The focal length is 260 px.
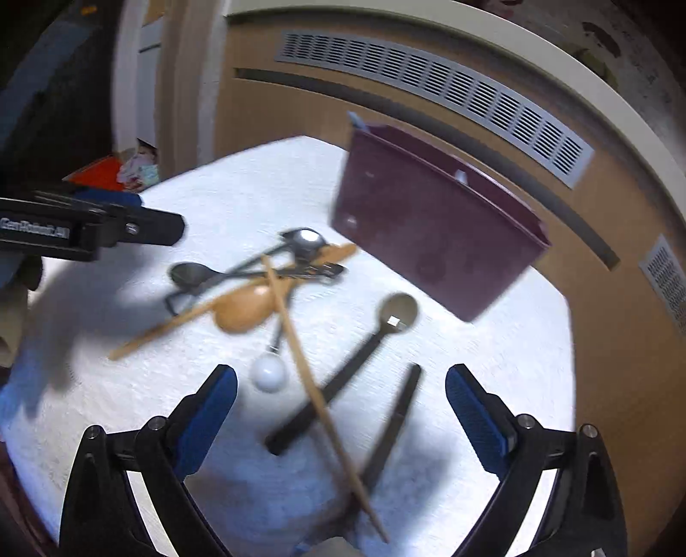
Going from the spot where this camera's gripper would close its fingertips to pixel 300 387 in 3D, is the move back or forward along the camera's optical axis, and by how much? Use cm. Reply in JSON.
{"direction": "forward", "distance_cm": 2.2}

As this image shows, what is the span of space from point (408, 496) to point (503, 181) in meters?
0.41

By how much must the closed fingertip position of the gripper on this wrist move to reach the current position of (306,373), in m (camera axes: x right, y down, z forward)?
(-0.021, 0.012, 0.019)

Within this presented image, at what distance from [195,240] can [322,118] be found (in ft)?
1.20

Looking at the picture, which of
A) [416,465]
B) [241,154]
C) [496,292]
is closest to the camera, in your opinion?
[416,465]

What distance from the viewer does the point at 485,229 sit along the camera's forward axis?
0.553ft

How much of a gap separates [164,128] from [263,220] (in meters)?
0.59

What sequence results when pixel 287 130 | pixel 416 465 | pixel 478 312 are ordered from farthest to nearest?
pixel 287 130, pixel 478 312, pixel 416 465

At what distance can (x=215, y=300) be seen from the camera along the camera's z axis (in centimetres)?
16.8

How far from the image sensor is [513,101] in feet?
0.79

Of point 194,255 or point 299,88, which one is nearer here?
point 194,255

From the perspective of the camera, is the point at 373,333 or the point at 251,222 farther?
the point at 251,222

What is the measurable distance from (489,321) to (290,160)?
1.088 ft

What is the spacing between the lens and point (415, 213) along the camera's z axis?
198mm

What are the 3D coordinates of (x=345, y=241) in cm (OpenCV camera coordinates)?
(0.4, -4.8, 25.3)

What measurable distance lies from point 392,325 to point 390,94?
371 mm

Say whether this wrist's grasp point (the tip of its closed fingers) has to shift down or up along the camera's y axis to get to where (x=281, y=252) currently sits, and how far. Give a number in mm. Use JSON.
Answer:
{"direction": "up", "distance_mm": 69}

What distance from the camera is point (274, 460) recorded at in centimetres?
11.9

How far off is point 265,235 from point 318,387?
14.4 cm

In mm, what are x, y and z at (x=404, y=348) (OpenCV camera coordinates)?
(46, 42, 190)

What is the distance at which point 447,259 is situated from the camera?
20.3 cm

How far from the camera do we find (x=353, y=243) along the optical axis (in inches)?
9.97

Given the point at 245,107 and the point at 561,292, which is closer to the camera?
the point at 561,292

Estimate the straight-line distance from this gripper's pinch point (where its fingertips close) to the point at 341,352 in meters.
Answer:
0.05

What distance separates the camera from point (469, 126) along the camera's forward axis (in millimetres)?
302

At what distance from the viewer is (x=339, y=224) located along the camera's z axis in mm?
252

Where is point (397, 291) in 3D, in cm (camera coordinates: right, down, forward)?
(4.8, 0.0, 22.7)
